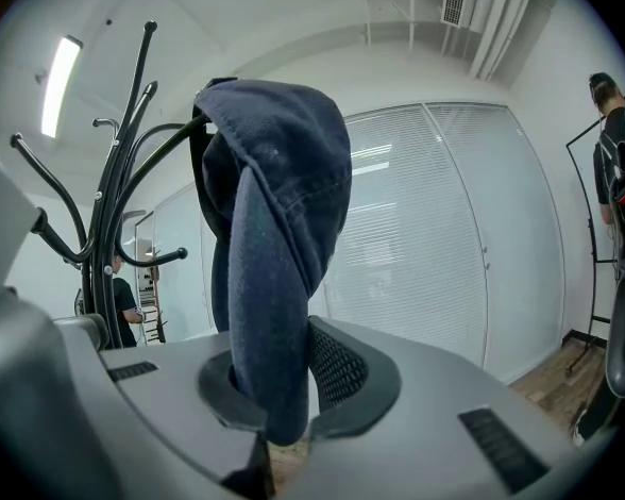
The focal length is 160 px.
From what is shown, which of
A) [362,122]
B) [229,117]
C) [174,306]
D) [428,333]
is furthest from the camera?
[174,306]

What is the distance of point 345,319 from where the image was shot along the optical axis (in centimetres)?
92.6

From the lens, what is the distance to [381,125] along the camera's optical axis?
86.3 centimetres

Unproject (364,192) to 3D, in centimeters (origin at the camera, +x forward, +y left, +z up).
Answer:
(90.4, -31.1, 34.4)

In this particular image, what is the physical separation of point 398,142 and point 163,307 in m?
2.59

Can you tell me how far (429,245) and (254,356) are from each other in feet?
3.32

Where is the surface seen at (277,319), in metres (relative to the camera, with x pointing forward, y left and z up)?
(0.072, 0.016, -0.033)

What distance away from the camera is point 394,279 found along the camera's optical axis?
2.800 ft

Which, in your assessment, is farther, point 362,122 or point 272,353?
point 362,122

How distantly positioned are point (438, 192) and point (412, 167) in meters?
0.21

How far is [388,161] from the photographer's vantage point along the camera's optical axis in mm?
860

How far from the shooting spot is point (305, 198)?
0.278ft

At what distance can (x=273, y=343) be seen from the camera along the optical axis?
0.07m

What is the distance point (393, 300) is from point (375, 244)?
0.34 meters

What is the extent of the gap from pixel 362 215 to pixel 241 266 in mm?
929

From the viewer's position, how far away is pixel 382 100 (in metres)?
0.85

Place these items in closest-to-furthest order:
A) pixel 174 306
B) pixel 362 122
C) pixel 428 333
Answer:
pixel 428 333
pixel 362 122
pixel 174 306

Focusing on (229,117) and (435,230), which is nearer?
(229,117)

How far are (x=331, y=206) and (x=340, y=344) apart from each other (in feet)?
0.25

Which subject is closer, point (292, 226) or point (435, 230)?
point (292, 226)

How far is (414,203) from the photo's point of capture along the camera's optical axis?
824 millimetres

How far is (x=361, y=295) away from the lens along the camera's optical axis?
0.90 metres

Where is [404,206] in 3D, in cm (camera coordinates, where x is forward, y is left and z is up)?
(84.0, -53.2, 24.3)
